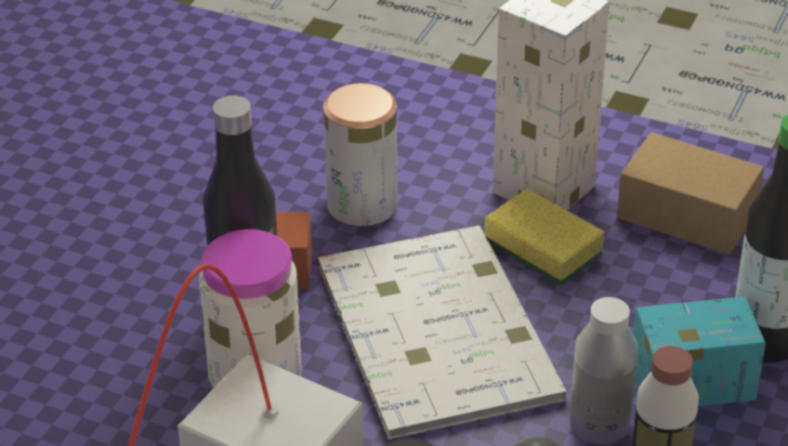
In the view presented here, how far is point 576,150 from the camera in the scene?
5.564 feet

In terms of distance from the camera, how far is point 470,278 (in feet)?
5.39

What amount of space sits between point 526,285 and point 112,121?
1.551ft

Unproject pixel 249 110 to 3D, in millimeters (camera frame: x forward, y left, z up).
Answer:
(1468, 115, 90)

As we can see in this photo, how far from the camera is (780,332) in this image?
5.084 ft

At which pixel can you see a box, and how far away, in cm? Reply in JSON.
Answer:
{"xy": [549, 98], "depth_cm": 163.9}

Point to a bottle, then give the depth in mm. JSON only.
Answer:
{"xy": [604, 374], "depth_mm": 1450}

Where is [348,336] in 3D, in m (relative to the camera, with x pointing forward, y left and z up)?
(1.599, 0.039, -0.099)

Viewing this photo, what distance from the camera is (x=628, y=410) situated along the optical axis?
1489 millimetres

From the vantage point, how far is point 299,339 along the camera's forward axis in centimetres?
153.5

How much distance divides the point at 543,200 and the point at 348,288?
206mm

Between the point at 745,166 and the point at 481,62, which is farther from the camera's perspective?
the point at 481,62

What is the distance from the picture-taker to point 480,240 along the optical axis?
1682 millimetres

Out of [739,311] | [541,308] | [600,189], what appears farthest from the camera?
[600,189]

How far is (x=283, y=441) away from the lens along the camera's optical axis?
1407 mm

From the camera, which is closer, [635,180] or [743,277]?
[743,277]

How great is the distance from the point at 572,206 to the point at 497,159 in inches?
3.35

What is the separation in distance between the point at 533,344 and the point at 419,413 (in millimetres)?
128

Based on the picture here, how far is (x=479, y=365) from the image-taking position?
155.5 centimetres
